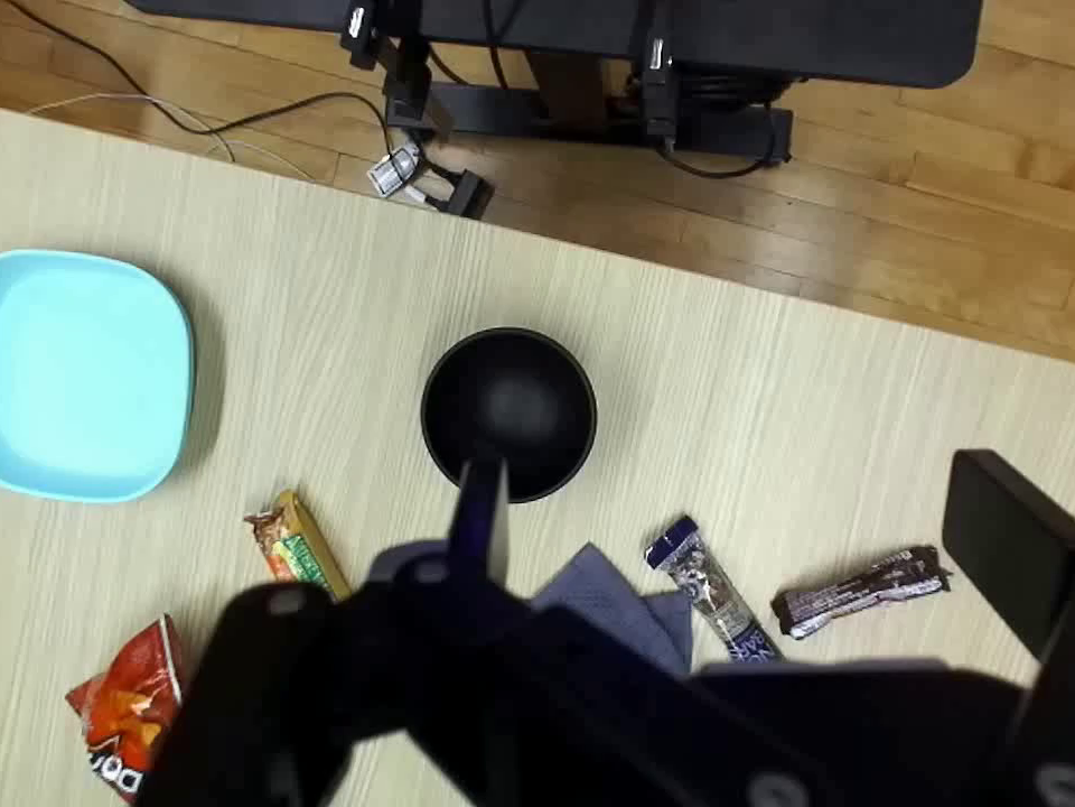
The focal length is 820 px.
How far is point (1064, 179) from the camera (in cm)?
124.8
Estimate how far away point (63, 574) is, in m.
0.662
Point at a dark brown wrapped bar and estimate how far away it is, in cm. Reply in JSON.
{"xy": [863, 590], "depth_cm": 59.7}
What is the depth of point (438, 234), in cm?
61.4
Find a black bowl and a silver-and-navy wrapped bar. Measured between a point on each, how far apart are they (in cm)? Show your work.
Black bowl: pixel (510, 386), depth ≈ 60.6 cm
Silver-and-navy wrapped bar: pixel (718, 590), depth ≈ 61.0 cm
Difference in the image plane ≈ 21.7 cm
Depth difference = 61.0 − 60.6 = 0.4 cm
Distance = √(difference in the image plane² + depth difference²) = √(21.7² + 0.4²) = 21.7 cm
